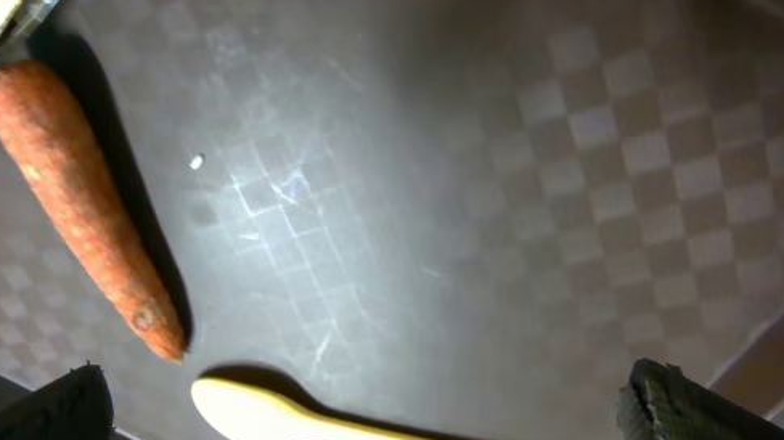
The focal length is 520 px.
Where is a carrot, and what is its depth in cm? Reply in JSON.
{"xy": [37, 118], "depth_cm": 16.5}
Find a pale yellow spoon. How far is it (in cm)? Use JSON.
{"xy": [262, 421], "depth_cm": 22.2}
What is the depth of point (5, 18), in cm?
15.1
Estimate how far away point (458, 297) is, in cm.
18.8
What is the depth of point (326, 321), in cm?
20.3
